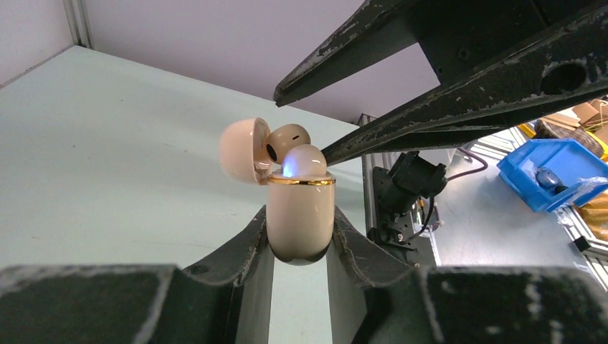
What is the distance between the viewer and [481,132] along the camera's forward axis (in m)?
0.132

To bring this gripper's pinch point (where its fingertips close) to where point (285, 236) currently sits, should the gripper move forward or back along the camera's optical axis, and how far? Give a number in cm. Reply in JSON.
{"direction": "back", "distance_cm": 5.7}

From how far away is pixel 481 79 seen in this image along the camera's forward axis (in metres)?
0.091

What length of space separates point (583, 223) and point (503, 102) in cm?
92.6

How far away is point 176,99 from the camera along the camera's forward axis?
0.675m

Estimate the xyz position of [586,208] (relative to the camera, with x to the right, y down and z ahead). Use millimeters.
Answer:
(968, 126, 1054)

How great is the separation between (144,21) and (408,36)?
0.782 meters

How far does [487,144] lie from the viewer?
0.915 metres

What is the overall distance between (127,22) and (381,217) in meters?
0.725

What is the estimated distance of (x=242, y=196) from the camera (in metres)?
0.538

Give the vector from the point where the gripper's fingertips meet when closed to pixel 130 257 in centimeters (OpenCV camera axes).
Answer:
(-23.4, 9.6, 26.3)

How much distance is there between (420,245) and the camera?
56.2 cm

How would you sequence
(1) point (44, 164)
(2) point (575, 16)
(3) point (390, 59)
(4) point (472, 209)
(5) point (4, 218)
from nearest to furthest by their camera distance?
(2) point (575, 16)
(5) point (4, 218)
(1) point (44, 164)
(4) point (472, 209)
(3) point (390, 59)

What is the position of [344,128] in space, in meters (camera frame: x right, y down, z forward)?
(0.096, -0.109, 0.772)

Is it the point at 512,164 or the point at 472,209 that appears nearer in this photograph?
the point at 472,209

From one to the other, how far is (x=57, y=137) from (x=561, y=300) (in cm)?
66.4

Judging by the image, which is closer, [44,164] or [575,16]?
[575,16]

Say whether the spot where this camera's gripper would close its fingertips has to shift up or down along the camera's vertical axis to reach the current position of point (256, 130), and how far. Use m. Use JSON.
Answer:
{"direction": "up", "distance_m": 0.032}

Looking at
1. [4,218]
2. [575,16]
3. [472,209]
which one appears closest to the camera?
[575,16]

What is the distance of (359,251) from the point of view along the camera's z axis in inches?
3.55

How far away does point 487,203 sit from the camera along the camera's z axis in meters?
0.710

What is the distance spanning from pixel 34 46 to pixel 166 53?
0.826 ft

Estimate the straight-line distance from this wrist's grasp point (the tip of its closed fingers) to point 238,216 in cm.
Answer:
37.8

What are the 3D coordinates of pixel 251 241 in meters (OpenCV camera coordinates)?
(-0.018, 0.022, 0.098)

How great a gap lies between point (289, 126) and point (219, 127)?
1.827 feet

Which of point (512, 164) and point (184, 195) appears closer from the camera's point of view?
point (184, 195)

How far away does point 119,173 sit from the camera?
0.500m
